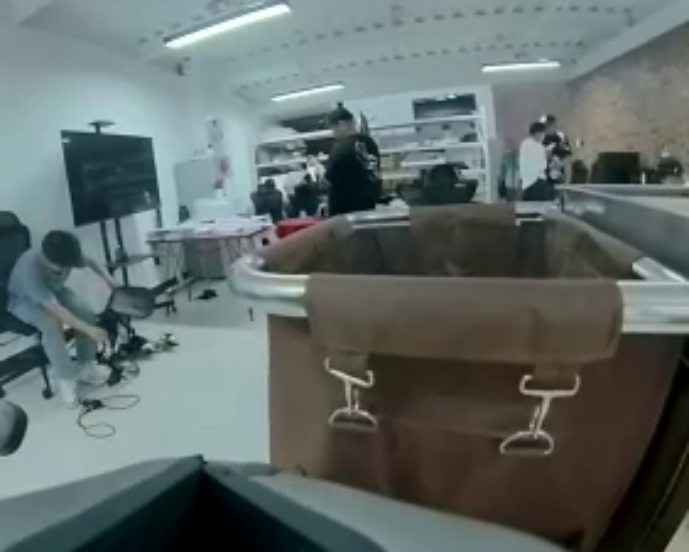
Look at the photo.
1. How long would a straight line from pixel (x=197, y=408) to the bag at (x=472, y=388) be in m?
2.04
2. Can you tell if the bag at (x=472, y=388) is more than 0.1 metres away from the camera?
Yep.
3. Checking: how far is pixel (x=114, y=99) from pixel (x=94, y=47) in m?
0.59
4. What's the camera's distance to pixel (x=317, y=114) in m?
4.83
